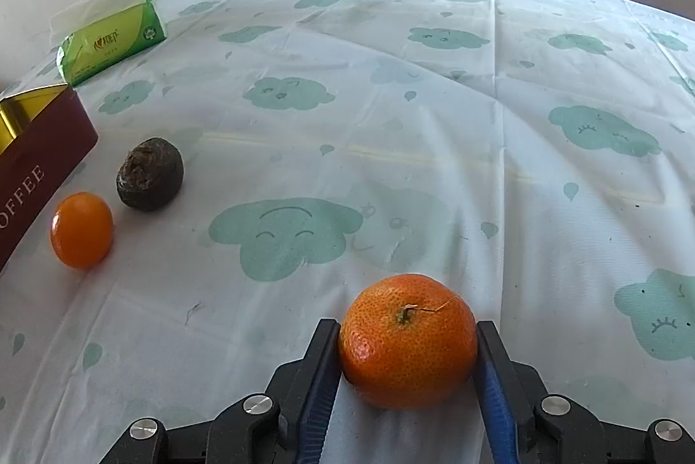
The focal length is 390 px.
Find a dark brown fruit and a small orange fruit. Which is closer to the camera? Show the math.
Dark brown fruit: at (149, 178), depth ≈ 16.3 cm
Small orange fruit: at (407, 336), depth ≈ 9.8 cm
Compare the depths: 9.8 < 16.3
Closer to the camera: small orange fruit
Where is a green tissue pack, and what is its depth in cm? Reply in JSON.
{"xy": [110, 25], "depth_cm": 29.5}
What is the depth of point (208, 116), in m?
0.227
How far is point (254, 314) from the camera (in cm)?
13.7
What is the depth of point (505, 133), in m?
0.200
